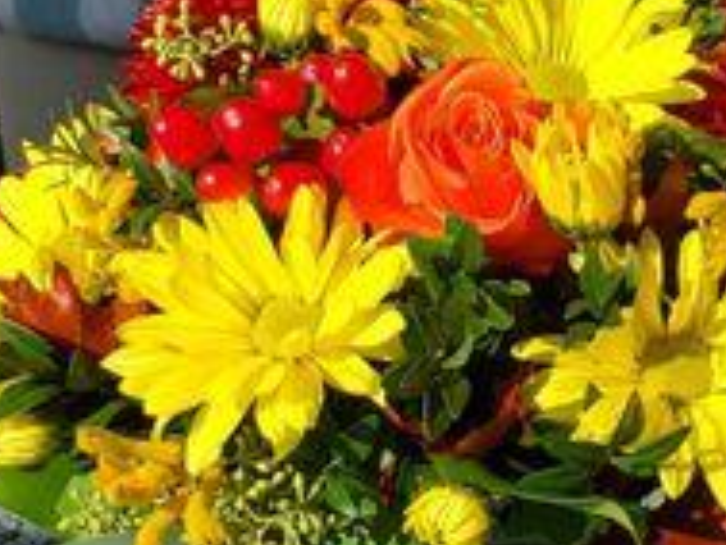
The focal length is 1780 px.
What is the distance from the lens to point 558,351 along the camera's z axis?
18.4 inches

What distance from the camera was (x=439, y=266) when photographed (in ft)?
1.57

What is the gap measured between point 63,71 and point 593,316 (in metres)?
1.88

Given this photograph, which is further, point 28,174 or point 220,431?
point 28,174

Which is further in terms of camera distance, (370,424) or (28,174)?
(28,174)

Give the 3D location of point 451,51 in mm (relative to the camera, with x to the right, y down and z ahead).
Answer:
(26, -65, 523)

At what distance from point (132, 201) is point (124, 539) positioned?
105mm

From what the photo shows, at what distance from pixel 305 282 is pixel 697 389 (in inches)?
4.3

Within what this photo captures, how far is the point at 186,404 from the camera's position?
456 millimetres

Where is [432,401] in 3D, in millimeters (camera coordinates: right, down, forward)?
(19, 36, 489)

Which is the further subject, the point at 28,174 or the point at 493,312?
the point at 28,174

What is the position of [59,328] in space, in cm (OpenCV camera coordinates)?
(-9, 2, 53)

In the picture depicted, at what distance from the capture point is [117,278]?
0.53m

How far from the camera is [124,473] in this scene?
49 centimetres

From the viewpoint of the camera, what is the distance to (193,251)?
1.56 ft

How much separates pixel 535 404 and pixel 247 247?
3.5 inches

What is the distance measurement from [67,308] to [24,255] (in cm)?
3

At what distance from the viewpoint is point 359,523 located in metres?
0.50

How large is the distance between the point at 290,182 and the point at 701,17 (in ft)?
0.52

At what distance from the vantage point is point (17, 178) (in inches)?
23.1

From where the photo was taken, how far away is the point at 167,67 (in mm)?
560
